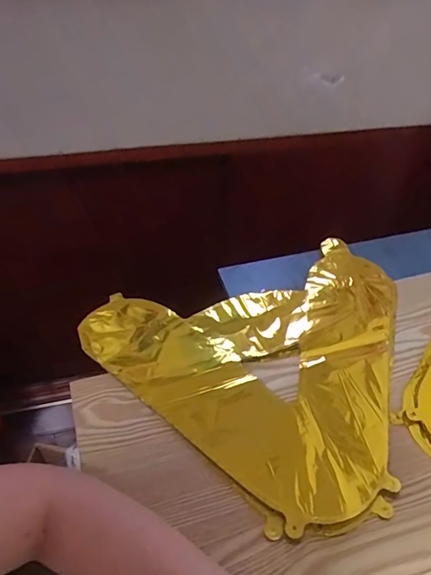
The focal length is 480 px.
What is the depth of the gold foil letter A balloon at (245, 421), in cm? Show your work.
Endpoints: (80, 345), (393, 345)
Actual size ≈ 36.6 cm
Size in the image = 393 − 80 = 313 px
Distance from the camera = focal length × actual size ÷ size in the image = 480 × 36.6 ÷ 313 = 56.1 cm
